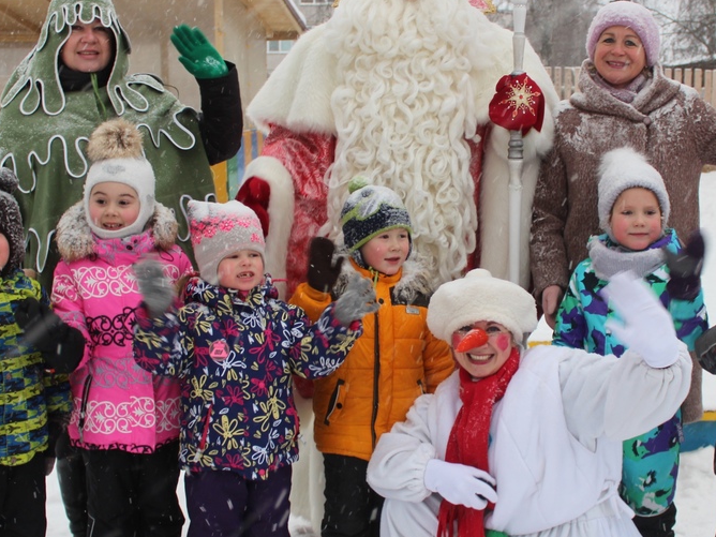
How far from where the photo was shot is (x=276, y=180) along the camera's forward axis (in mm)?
3470

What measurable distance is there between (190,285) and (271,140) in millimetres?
904

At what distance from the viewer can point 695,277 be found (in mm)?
2690

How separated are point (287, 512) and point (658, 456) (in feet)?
4.06

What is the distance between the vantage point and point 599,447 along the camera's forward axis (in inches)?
111

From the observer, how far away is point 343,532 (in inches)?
124

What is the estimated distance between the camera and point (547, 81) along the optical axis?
3610 mm

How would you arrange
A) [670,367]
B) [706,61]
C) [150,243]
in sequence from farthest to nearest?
[706,61] > [150,243] > [670,367]

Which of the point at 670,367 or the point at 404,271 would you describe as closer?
the point at 670,367

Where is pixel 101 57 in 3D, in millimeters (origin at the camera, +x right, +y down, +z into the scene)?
(-937, -773, 3452)

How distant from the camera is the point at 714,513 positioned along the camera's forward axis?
392 cm

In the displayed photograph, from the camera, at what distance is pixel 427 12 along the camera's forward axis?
3.49 meters

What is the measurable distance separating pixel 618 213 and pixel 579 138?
577 mm

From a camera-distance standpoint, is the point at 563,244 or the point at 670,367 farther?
the point at 563,244

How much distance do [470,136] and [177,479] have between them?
1.62 m

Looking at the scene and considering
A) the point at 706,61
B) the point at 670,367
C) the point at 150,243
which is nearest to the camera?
the point at 670,367

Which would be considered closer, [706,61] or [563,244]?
[563,244]

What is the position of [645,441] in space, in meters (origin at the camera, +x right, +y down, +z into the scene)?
(0.96, 0.57, 3.04)

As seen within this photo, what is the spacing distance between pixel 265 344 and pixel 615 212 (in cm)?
121

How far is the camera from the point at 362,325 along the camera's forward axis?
118 inches

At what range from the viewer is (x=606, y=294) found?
2.62 metres

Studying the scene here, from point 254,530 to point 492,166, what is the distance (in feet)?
5.24

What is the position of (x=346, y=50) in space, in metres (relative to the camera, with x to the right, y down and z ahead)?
(-0.04, -0.82, 3.52)
